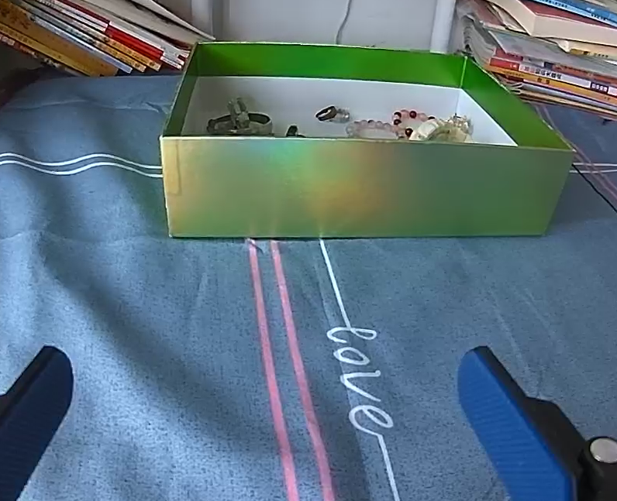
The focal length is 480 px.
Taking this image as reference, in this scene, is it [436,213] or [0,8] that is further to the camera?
[0,8]

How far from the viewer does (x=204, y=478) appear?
0.181 meters

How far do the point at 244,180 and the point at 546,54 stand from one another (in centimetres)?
43.2

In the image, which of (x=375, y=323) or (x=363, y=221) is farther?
(x=363, y=221)

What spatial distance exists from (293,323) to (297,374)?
0.034 metres

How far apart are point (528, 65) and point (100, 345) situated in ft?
1.865

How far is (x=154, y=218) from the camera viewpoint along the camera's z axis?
0.312m

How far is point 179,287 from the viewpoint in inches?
10.59

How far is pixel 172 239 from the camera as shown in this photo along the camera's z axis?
0.299 meters

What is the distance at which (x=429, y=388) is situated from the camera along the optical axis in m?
0.230

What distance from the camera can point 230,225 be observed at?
0.977ft

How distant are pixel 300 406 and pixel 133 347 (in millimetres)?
90

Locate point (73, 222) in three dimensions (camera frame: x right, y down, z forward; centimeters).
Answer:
(-16.2, -1.8, 30.1)

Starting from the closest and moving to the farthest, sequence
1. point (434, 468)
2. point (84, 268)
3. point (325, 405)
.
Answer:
point (434, 468), point (325, 405), point (84, 268)

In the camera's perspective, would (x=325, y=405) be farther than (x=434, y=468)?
Yes

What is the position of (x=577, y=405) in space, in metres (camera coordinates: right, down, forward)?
(0.148, 0.086, 0.222)

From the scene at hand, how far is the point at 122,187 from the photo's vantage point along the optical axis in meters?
0.337

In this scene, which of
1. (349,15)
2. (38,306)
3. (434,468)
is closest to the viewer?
(434,468)

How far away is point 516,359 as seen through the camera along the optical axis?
0.247 m

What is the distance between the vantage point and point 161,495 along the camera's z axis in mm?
173

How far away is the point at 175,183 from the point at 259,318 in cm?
9.4

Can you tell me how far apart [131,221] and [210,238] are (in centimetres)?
5.8

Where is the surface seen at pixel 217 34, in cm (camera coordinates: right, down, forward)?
(-12.9, -31.4, 63.5)
